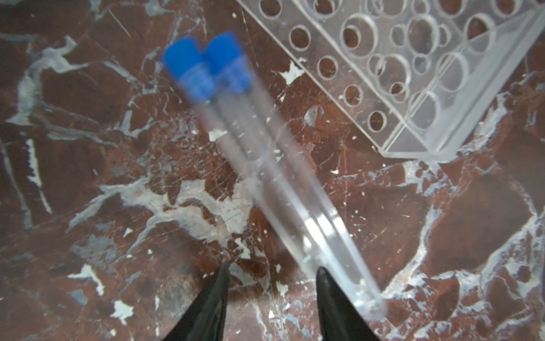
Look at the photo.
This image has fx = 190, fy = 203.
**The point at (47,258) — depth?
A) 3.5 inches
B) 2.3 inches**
A

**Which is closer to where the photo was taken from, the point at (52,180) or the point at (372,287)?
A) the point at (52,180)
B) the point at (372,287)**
A

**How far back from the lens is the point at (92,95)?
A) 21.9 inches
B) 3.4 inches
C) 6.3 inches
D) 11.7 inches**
B

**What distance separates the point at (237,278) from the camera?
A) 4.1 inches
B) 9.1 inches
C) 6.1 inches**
A

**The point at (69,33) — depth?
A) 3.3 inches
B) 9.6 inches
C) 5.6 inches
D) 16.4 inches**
A

